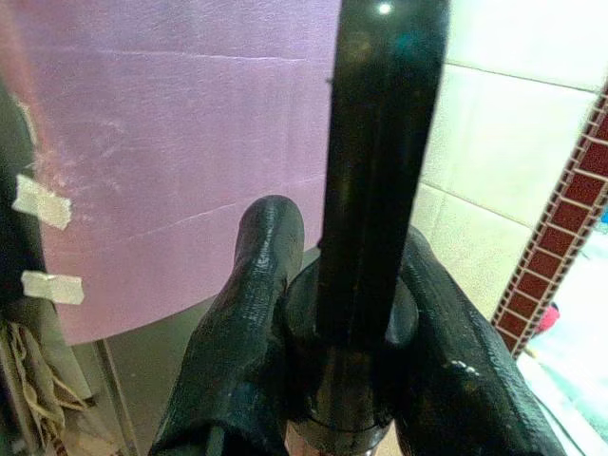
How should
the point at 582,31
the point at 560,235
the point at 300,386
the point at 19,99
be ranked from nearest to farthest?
the point at 300,386, the point at 19,99, the point at 582,31, the point at 560,235

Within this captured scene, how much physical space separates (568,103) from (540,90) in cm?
4.5

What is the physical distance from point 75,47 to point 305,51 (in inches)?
9.70

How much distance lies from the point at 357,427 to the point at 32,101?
0.348 meters

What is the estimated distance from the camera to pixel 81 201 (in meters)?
0.351

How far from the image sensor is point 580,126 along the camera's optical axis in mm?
574

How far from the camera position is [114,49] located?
31.9 cm

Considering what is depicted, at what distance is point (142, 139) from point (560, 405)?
1076 millimetres

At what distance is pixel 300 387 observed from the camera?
66 mm

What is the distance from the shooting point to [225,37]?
38.0cm

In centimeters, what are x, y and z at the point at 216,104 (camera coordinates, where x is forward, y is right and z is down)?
(40.3, -9.6, -12.8)

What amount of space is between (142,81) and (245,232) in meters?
0.313

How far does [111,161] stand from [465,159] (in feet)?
1.987

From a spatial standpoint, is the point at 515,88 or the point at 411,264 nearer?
the point at 411,264

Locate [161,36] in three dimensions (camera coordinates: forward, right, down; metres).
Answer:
(0.340, -0.129, -0.168)

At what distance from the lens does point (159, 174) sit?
39.0 cm

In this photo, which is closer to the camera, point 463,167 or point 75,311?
point 75,311

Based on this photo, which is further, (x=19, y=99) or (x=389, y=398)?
(x=19, y=99)

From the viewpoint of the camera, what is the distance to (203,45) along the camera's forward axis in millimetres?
369

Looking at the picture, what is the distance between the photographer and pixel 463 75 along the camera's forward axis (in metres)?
0.678

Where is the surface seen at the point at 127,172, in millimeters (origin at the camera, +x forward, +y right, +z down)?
(367, -172, -52)

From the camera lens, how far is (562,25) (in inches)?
21.80

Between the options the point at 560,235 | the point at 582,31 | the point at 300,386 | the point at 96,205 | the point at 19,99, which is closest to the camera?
the point at 300,386
